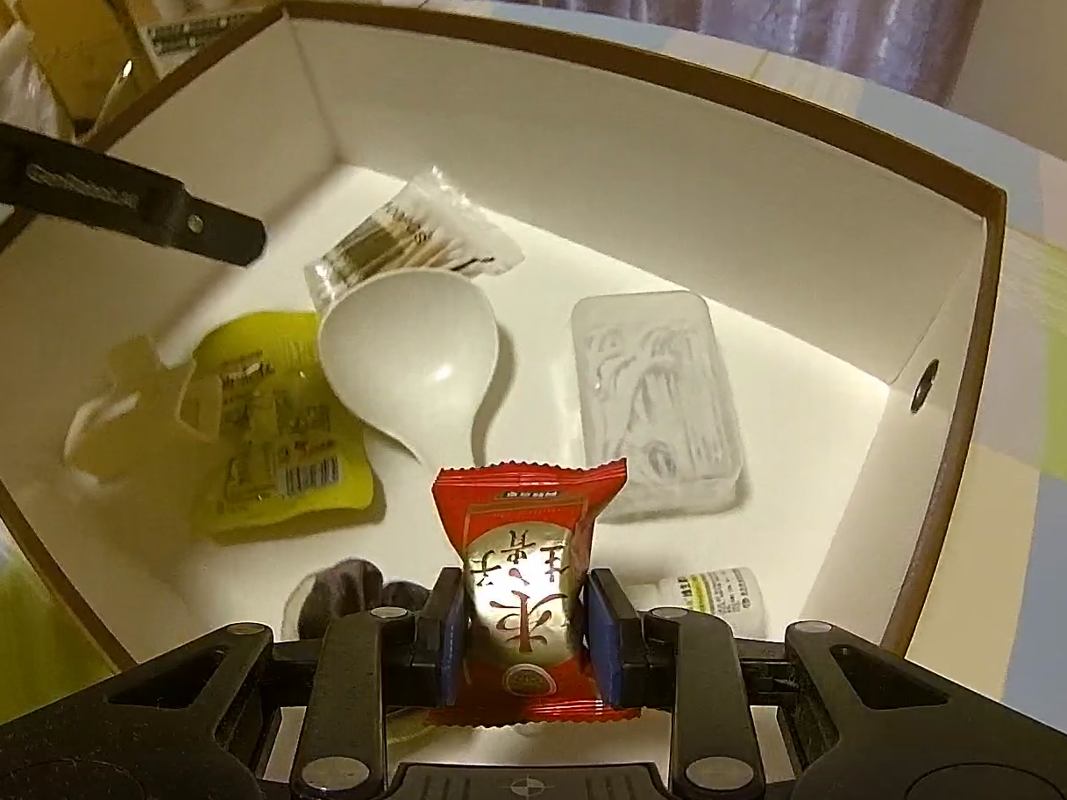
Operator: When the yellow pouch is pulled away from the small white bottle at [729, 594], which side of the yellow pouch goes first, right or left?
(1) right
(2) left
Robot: (2)
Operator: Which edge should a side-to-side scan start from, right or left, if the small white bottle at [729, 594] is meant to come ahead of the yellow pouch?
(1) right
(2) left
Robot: (1)
